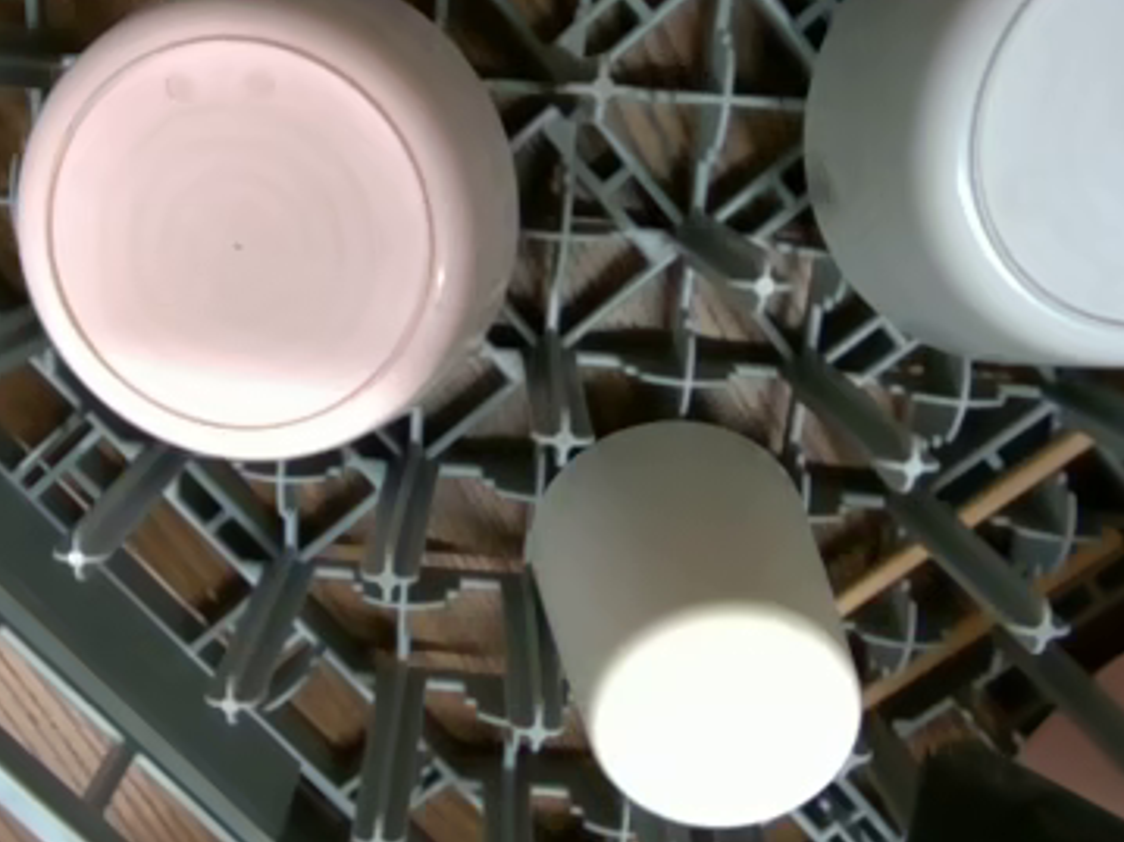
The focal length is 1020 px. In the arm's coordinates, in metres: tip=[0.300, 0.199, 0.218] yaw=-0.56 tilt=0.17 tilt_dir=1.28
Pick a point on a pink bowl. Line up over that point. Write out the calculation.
Pink bowl: pixel (270, 179)
Where the gripper would land: (453, 407)
Offset right in the picture ≈ -0.037 m
Offset up in the picture ≈ 0.048 m
Picture right, in the arm's axes = (cos(yaw), sin(yaw)) = (cos(-0.56), sin(-0.56)) = (0.847, -0.531)
Picture up, in the arm's axes = (-sin(yaw), cos(yaw)) = (0.531, 0.847)
Move = offset right × picture right + offset up × picture up = -0.037 × (0.847, -0.531) + 0.048 × (0.531, 0.847) = (-0.006, 0.060) m
Target = tip + move = (0.300, 0.199) + (-0.006, 0.060) = (0.294, 0.259) m
Length of the move = √((-0.006)² + 0.060²) = 0.060 m
Lined up already (within 0.02 m)? 0.060 ≥ 0.02, so no
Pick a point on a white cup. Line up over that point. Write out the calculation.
White cup: pixel (680, 571)
Where the gripper would land: (453, 407)
Offset right in the picture ≈ 0.049 m
Offset up in the picture ≈ -0.033 m
Picture right, in the arm's axes = (cos(yaw), sin(yaw)) = (cos(-0.56), sin(-0.56)) = (0.847, -0.531)
Picture up, in the arm's axes = (-sin(yaw), cos(yaw)) = (0.531, 0.847)
Move = offset right × picture right + offset up × picture up = 0.049 × (0.847, -0.531) + (-0.033) × (0.531, 0.847) = (0.024, -0.054) m
Target = tip + move = (0.300, 0.199) + (0.024, -0.054) = (0.324, 0.145) m
Length of the move = √(0.024² + (-0.054)²) = 0.059 m
Lined up already (within 0.02 m)? 0.059 ≥ 0.02, so no
